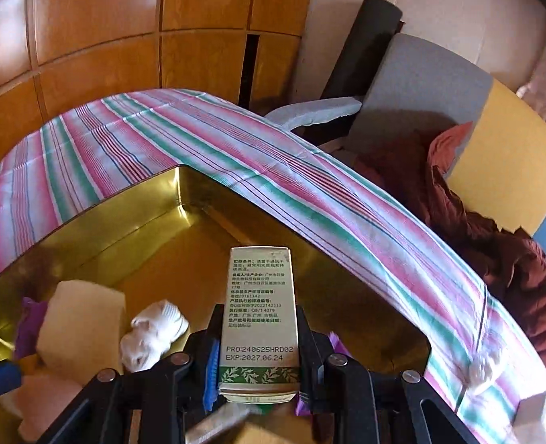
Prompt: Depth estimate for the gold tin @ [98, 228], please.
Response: About 182 mm.

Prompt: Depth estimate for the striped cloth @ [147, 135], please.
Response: About 358 mm.

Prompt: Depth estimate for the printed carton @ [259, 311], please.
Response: About 97 mm.

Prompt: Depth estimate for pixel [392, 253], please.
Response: About 252 mm.

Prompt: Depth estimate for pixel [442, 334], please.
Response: About 188 mm.

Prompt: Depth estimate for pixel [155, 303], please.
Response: About 141 mm.

